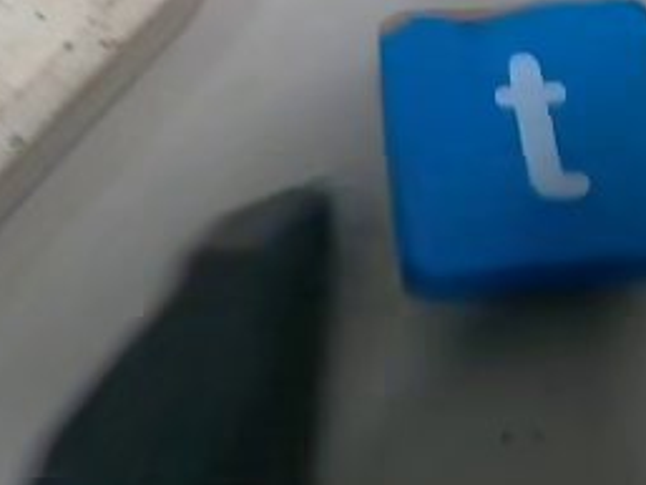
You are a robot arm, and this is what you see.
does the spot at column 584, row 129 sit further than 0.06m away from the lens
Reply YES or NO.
YES
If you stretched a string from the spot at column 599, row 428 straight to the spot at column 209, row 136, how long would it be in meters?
0.051m
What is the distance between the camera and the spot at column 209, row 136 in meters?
0.110m
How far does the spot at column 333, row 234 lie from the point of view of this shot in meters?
0.101m
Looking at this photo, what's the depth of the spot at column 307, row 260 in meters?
0.096m
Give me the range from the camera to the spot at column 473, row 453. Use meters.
0.096m
